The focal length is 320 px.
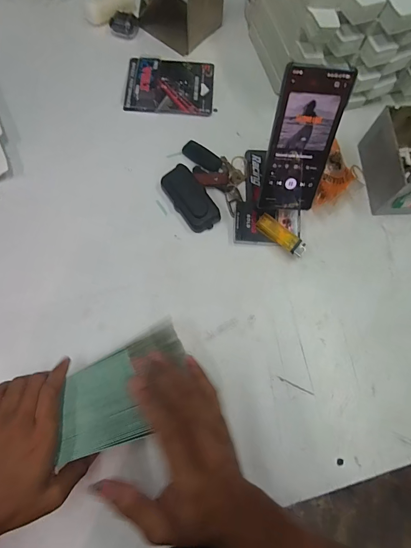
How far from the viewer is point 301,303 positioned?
1.523ft

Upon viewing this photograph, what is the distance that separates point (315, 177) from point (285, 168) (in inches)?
1.74

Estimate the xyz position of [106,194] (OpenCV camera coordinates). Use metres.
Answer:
(-0.158, -0.126, 0.508)

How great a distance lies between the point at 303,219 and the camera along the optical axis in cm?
49.8

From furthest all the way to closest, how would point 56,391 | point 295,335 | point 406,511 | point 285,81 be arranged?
point 406,511
point 295,335
point 285,81
point 56,391

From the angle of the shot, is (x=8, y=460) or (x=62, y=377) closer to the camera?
(x=8, y=460)

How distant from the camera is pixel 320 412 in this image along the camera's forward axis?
0.414 meters

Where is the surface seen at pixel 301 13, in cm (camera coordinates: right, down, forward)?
(13.5, -36.8, 46.6)

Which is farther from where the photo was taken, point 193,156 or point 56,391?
point 193,156

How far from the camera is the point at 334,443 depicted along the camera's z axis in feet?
1.324

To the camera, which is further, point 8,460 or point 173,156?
point 173,156

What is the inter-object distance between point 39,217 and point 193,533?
45.2 cm

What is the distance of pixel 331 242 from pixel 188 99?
34.5cm

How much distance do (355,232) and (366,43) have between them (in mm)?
280

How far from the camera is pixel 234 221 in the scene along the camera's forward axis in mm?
489

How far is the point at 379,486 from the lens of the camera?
3.191 feet

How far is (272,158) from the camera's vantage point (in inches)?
15.63

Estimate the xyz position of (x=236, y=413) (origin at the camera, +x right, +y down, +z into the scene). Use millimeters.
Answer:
(40, 184, 408)

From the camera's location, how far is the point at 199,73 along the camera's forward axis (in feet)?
1.933

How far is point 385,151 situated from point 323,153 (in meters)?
0.156

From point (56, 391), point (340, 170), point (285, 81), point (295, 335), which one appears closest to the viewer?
point (56, 391)

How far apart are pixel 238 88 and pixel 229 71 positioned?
0.043m

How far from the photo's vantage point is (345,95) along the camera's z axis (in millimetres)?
357
